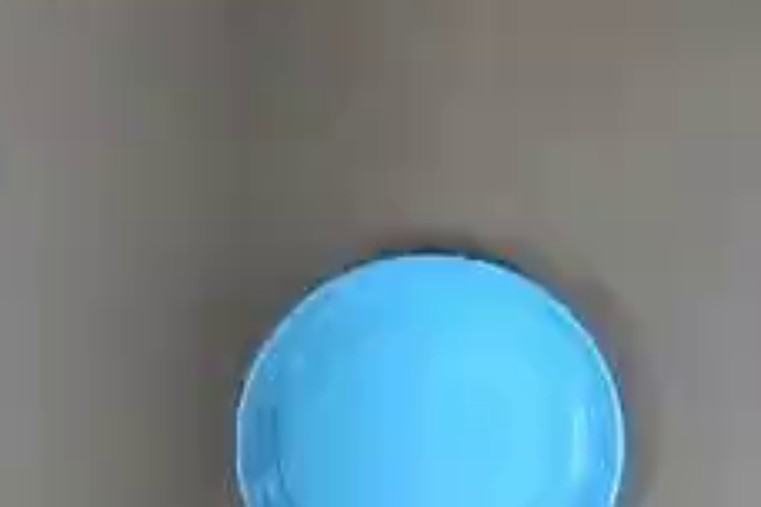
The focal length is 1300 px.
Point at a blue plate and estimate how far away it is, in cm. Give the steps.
Pixel: (428, 441)
Edges: (238, 443), (622, 443)
Span in pixels = 622 - 238 = 384 px
Actual span ≈ 20.0 cm
Depth = focal length * actual span / span in pixels = 1300 * 20.0 / 384 = 67.7 cm
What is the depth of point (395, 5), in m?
0.661
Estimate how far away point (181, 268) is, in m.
0.678
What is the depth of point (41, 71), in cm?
66.5
